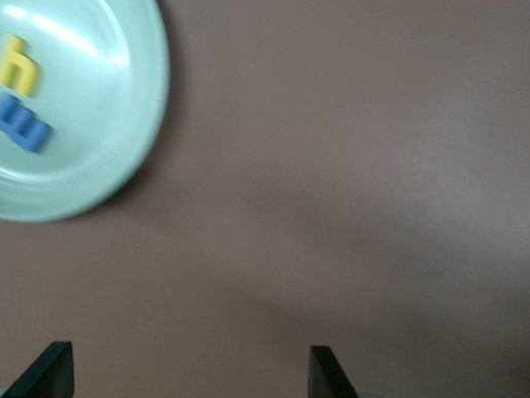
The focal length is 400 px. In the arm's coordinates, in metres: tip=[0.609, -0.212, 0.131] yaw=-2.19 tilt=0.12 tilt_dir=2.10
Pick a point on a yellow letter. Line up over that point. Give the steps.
Yellow letter: at (18, 71)
Going straight down, the gripper lands at: (212, 261)
Error right in the picture ≈ -0.126 m
Error up in the picture ≈ 0.136 m
Picture right, in the arm's axes = (cos(yaw), sin(yaw)) = (cos(-2.19), sin(-2.19)) = (-0.580, -0.814)
Picture up, in the arm's axes = (-sin(yaw), cos(yaw)) = (0.814, -0.580)
Move = error right × picture right + error up × picture up = -0.126 × (-0.580, -0.814) + 0.136 × (0.814, -0.580) = (0.184, 0.024) m
Target = tip + move = (0.609, -0.212) + (0.184, 0.024) = (0.793, -0.188) m
Length of the move = √(0.184² + 0.024²) = 0.186 m
Lined up before the move (within 0.02 m)? 0.186 ≥ 0.02, so no
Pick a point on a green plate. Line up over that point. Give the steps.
Green plate: at (86, 18)
Going straight down, the gripper lands at: (212, 261)
Error right in the picture ≈ -0.077 m
Error up in the picture ≈ 0.168 m
Picture right, in the arm's axes = (cos(yaw), sin(yaw)) = (cos(-2.19), sin(-2.19)) = (-0.580, -0.814)
Picture up, in the arm's axes = (-sin(yaw), cos(yaw)) = (0.814, -0.580)
Move = error right × picture right + error up × picture up = -0.077 × (-0.580, -0.814) + 0.168 × (0.814, -0.580) = (0.181, -0.035) m
Target = tip + move = (0.609, -0.212) + (0.181, -0.035) = (0.790, -0.247) m
Length of the move = √(0.181² + (-0.035)²) = 0.184 m
Lined up before the move (within 0.02 m)? 0.184 ≥ 0.02, so no
